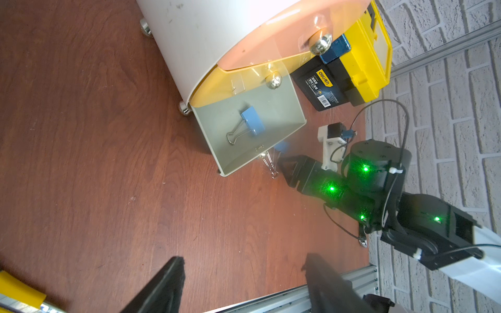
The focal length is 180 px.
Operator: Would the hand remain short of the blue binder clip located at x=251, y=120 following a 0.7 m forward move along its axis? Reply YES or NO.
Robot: NO
